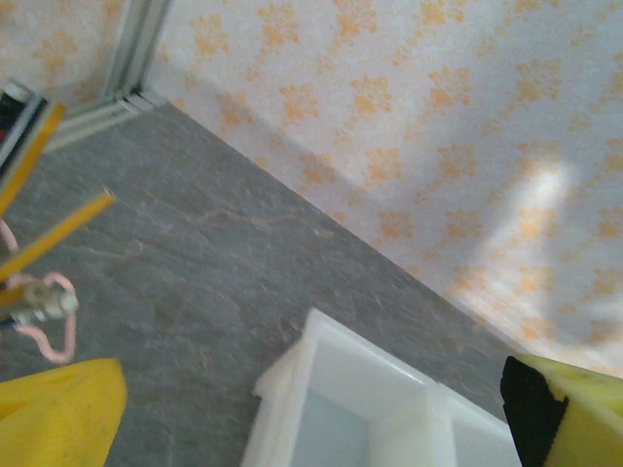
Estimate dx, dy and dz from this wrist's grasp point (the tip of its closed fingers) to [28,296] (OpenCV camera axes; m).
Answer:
(-0.084, -0.016, 0.019)

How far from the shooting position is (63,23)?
38.2cm

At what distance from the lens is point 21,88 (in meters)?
0.151

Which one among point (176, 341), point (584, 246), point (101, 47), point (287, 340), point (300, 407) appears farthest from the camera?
point (584, 246)

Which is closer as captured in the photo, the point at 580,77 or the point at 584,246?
the point at 580,77

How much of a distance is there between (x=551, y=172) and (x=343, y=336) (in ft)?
1.227

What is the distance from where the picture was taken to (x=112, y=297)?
0.957 feet

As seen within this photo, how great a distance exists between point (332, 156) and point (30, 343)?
1.325ft

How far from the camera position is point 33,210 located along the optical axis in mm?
304

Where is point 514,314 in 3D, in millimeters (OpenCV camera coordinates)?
(325, 126, 595)

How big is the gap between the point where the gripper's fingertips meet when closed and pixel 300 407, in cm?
14.9

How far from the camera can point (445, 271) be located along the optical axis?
0.585m

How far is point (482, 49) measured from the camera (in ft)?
1.409

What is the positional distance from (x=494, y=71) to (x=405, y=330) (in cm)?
32.1

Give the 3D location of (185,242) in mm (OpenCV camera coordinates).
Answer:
(-117, 8, 369)

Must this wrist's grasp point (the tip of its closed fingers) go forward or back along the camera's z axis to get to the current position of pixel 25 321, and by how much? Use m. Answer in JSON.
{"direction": "forward", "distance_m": 0.024}

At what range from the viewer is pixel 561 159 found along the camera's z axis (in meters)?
0.468

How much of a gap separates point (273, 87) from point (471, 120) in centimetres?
25.7

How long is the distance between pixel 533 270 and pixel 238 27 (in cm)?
52.5

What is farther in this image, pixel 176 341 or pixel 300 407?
pixel 176 341

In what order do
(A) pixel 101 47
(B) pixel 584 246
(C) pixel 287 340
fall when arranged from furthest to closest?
(B) pixel 584 246
(A) pixel 101 47
(C) pixel 287 340

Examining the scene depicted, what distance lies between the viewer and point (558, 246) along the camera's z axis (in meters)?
0.523

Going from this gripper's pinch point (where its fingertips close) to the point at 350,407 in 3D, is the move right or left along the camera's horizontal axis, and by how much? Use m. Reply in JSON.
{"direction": "right", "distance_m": 0.037}

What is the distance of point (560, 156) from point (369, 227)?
257 millimetres

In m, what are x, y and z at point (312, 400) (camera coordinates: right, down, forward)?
(0.005, 0.140, 0.323)

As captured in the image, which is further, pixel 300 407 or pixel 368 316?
pixel 368 316

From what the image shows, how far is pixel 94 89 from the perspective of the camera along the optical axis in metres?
0.489
